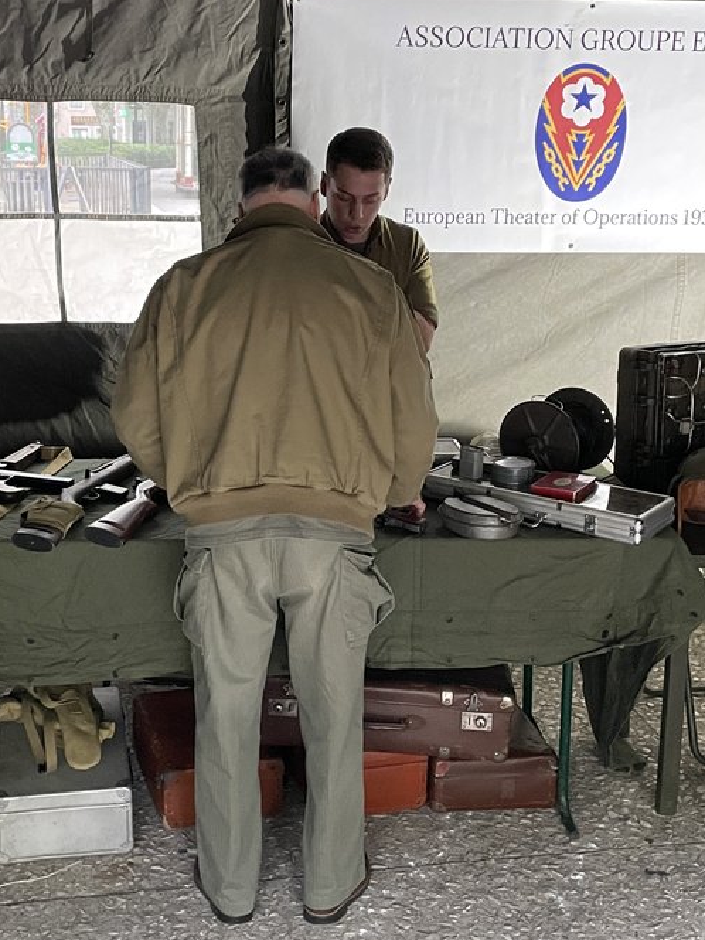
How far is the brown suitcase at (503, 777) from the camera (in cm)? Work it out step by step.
Edges: (429, 764), (557, 764)
Physical size ≈ 31.2 cm
Size in pixels = 557 − 429 = 128 px
Focal length ≈ 1160 px
Depth = focal length × physical size / size in pixels = 1160 × 31.2 / 128 = 282.8 cm
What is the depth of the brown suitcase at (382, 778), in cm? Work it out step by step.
Edges: (287, 774), (429, 779)
Physical size ≈ 34.5 cm
Size in pixels = √((429 − 287)² + (779 − 774)²) = 142 px
Depth = focal length × physical size / size in pixels = 1160 × 34.5 / 142 = 281.8 cm
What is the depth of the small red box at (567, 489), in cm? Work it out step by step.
Edges: (529, 485), (596, 489)
Physical size ≈ 15.3 cm
Size in pixels = √((596 − 529)² + (489 − 485)²) = 67 px
Depth = focal length × physical size / size in pixels = 1160 × 15.3 / 67 = 264.9 cm
